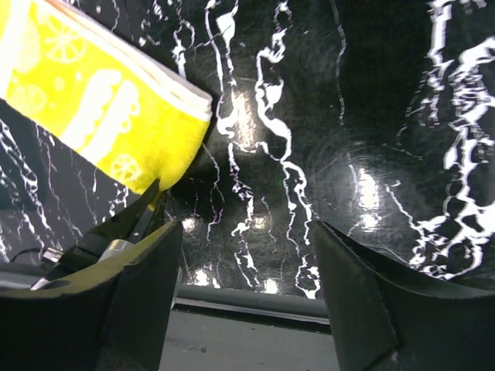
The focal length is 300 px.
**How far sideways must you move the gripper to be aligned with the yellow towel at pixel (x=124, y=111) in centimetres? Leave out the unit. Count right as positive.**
-11.2

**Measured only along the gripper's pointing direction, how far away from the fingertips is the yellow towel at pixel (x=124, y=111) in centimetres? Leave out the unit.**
15.0

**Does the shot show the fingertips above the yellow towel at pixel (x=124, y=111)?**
no

